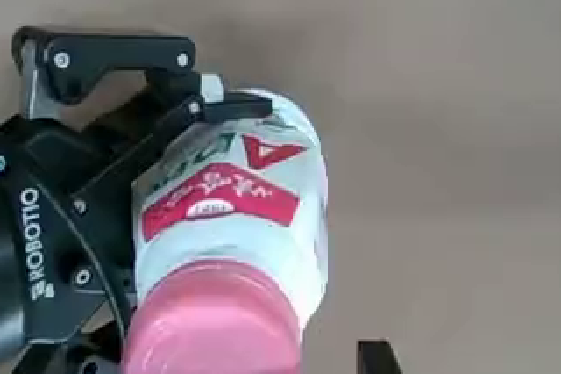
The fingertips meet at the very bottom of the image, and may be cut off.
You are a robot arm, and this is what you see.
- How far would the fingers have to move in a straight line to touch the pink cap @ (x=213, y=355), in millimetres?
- 8 millimetres
